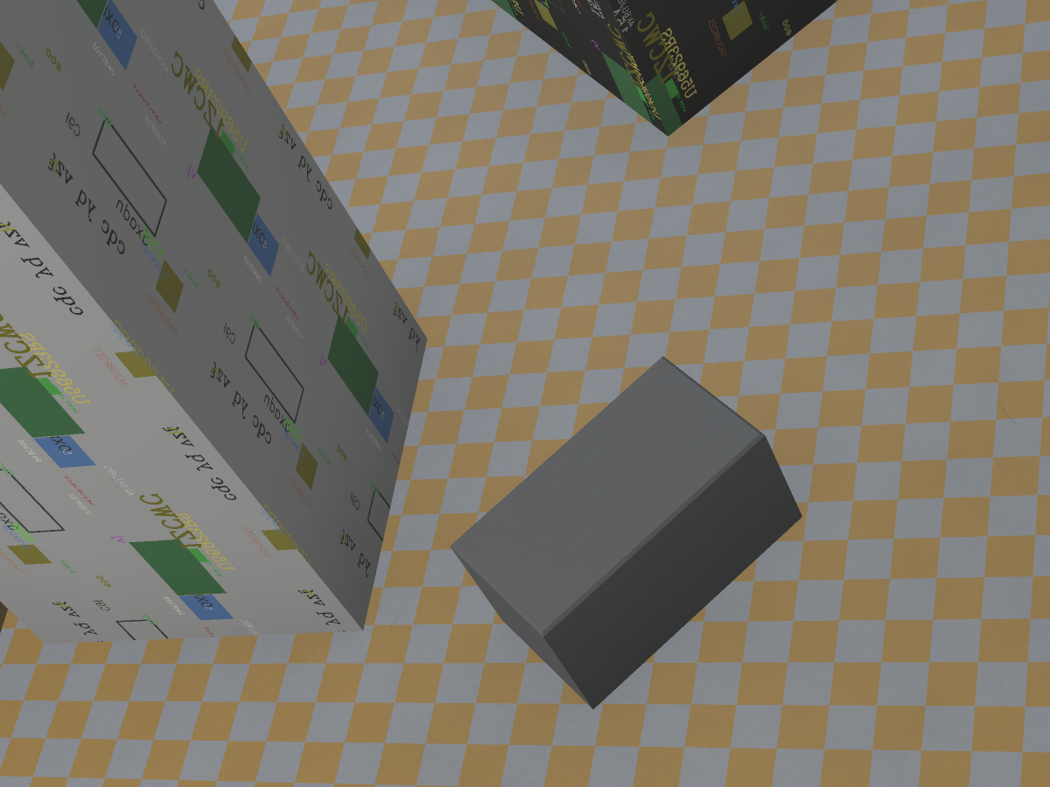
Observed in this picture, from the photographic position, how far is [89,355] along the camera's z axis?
346 mm

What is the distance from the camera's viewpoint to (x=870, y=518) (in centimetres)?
38.7

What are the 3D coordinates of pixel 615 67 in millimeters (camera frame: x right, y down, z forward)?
(20, -70, 459)

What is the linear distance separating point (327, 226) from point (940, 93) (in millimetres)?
132

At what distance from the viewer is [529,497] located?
381 millimetres

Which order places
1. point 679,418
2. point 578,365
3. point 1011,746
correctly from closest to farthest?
1. point 1011,746
2. point 679,418
3. point 578,365

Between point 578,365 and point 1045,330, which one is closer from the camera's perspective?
point 1045,330

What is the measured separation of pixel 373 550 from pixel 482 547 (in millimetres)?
46

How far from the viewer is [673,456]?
375 millimetres

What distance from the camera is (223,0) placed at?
0.546m

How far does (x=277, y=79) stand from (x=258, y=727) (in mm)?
181

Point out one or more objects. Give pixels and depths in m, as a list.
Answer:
- block (629,530): 0.369 m

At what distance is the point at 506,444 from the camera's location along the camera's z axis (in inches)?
16.82

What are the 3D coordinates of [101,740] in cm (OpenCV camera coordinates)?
(-8.4, 6.8, 41.9)

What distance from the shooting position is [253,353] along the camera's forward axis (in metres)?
0.379

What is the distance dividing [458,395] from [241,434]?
76 mm

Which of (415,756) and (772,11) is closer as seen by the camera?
(415,756)

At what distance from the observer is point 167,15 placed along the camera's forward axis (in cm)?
36.0
